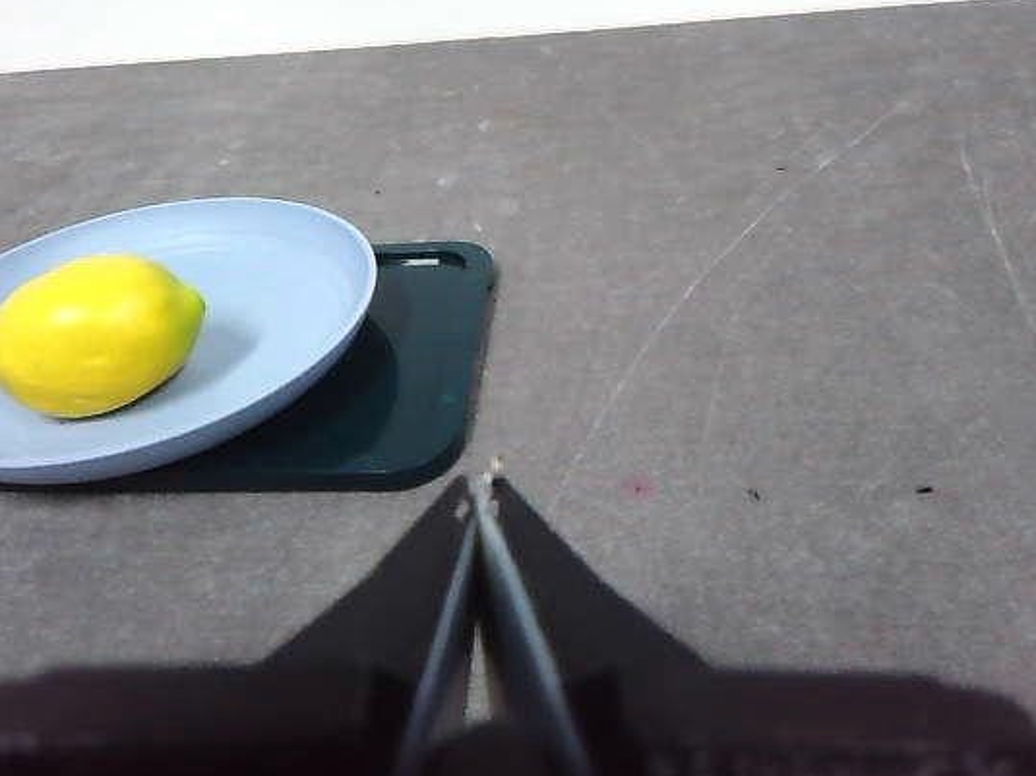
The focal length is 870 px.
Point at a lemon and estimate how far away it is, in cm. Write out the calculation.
Position in the image: (90, 333)
Opposite edges: (59, 265), (129, 404)
Size in the image = sqrt((129 - 59)^2 + (404 - 265)^2) = 156 px
True size ≈ 5.7 cm
Depth = focal length * true size / size in the image = 870 * 5.7 / 156 = 31.8 cm
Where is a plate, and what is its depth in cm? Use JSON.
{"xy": [283, 273], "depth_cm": 40.2}
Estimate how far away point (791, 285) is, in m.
0.380
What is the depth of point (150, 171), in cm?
55.9
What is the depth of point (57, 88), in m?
0.722
